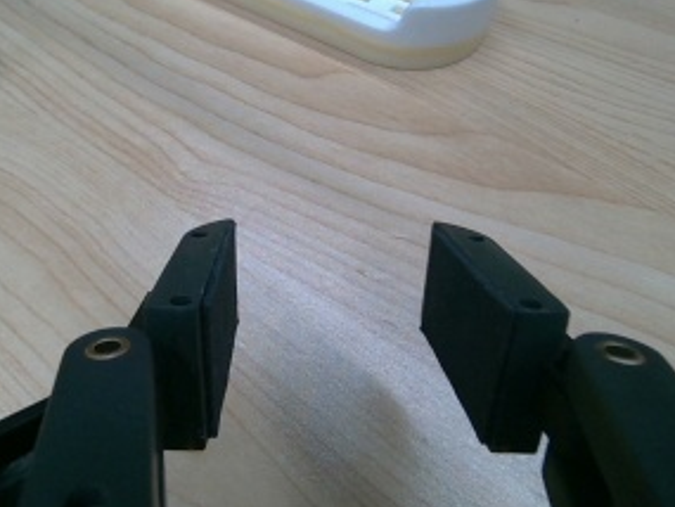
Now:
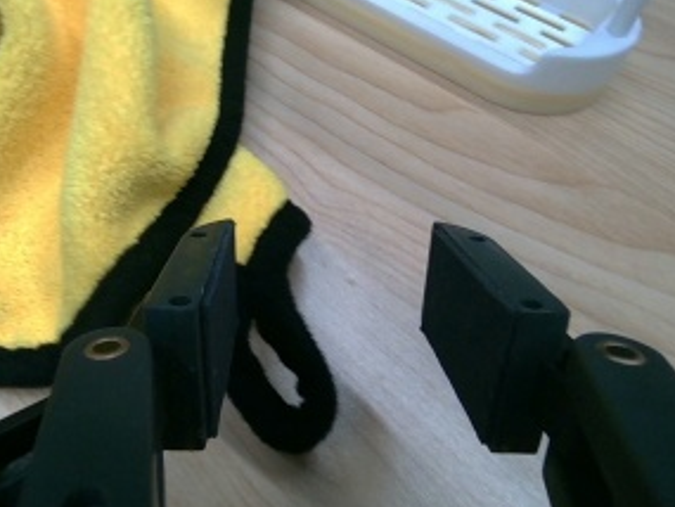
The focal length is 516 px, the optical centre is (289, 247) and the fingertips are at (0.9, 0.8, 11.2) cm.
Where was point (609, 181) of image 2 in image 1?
[484, 127]
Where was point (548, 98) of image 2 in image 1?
[422, 52]
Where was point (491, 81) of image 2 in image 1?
[366, 41]
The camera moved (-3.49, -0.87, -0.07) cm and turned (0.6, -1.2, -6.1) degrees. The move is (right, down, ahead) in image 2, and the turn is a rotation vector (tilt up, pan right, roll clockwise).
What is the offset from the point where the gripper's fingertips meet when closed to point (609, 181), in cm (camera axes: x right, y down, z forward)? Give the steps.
Same point in image 1: (484, 127)
Lens distortion: small
With the camera's turn undone = (484, 127) rotated by (-0.6, 1.2, 6.1) degrees = (507, 154)
Disparity in x = 507 − 609 = -102 px
Pixels from centre = 507 − 289 = 218 px
Depth = (focal length × move right − pixels from centre × move ahead) / disparity = (516 × (-3.49) − 218 × (-0.07)) / (-102) = (-1800.84 − (-15.26)) / (-102) = -1785.58 / (-102) = 17.5 cm
Right of the camera ≈ 11.0 cm
Down from the camera ≈ -2.3 cm
From the fingertips = (right, down, depth) − fingertips = (11.0, -2.3, 17.5) − (0.9, 0.8, 11.2) = (10.1, -3.1, 6.3) cm
Between the fingers? no
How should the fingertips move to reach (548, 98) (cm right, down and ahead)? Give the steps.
Same point in image 1: (422, 52)
Lens distortion: small
With the camera's turn undone = (422, 52) rotated by (-0.6, 1.2, 6.1) degrees = (453, 73)
Disparity in x = 453 − 548 = -95 px
Pixels from centre = 453 − 289 = 164 px
Depth = (focal length × move right − pixels from centre × move ahead) / disparity = (516 × (-3.49) − 164 × (-0.07)) / (-95) = (-1800.84 − (-11.48)) / (-95) = -1789.36 / (-95) = 18.8 cm
Right of the camera = (x − centre x) × depth / focal length = (548 − 289) × 18.8 / 516 = 9.4 cm
Down from the camera = (y − centre y) × depth / focal length = (98 − 247) × 18.8 / 516 = -5.4 cm
From the fingertips = (right, down, depth) − fingertips = (9.4, -5.4, 18.8) − (0.9, 0.8, 11.2) = (8.5, -6.2, 7.6) cm
Between the fingers? no
